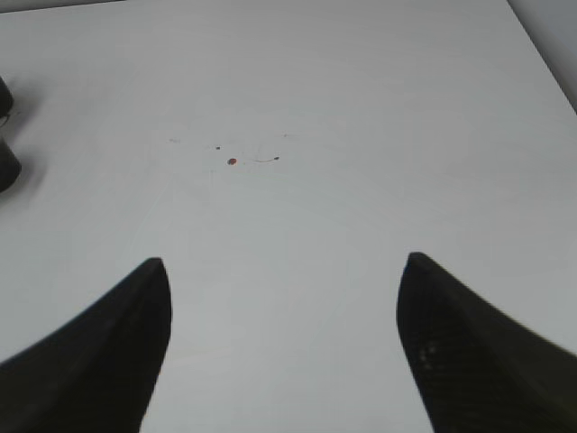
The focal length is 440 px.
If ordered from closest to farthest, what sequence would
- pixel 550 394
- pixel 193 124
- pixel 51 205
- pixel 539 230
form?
pixel 550 394 → pixel 539 230 → pixel 51 205 → pixel 193 124

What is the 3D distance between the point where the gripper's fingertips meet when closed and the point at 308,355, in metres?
0.221

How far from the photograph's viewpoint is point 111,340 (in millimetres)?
82

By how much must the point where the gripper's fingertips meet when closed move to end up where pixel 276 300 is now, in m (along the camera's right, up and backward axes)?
(-0.010, -0.054, -0.229)

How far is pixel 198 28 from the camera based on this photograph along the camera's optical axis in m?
0.587

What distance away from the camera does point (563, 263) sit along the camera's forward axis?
1.152 ft

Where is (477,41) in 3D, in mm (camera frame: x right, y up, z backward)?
(220, 187, -525)

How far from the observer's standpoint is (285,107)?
48.1 centimetres

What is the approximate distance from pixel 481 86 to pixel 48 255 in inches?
18.12

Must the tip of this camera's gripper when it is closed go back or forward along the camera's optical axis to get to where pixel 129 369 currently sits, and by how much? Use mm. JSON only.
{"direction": "back", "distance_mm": 30}

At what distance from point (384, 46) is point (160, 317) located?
1.621 feet

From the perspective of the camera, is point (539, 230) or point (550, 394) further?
point (539, 230)

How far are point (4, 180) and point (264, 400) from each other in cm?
32.7

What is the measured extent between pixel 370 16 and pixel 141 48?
29.6cm

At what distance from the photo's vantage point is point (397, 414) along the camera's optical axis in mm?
297

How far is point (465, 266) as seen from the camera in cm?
35.5

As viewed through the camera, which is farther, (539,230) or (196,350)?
(539,230)

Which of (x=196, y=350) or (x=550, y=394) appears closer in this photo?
(x=550, y=394)

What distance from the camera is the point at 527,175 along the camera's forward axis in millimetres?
404

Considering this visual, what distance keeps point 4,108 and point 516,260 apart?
1.760ft

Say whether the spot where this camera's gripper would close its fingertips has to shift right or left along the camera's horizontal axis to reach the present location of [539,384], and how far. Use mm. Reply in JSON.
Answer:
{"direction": "right", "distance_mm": 38}

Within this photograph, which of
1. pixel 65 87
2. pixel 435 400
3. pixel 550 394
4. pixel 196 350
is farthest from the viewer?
pixel 65 87

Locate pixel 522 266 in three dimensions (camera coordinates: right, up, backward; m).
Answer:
(0.183, -0.052, -0.352)

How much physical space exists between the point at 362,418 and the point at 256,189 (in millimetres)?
212

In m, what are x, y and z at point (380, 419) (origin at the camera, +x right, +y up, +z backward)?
(0.059, -0.145, -0.296)

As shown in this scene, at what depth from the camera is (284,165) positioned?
432 mm

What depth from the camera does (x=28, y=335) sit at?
1.145ft
